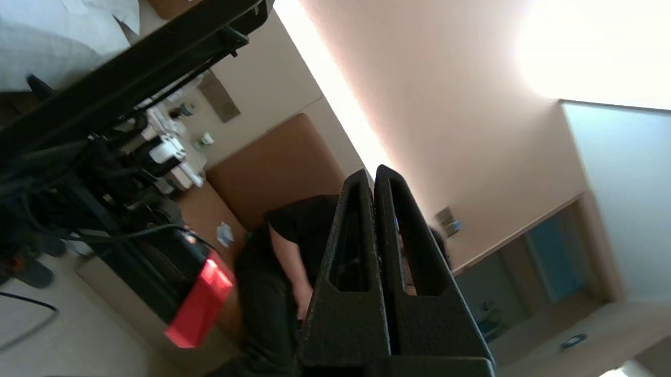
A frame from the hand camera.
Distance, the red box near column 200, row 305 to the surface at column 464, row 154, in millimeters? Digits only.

1567

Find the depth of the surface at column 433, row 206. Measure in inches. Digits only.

74.5

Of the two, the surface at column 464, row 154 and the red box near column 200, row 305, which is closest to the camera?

red box near column 200, row 305

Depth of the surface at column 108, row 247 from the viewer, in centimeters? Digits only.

54.8

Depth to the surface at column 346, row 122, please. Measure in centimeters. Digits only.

171.4

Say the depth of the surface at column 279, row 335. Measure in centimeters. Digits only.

114.8

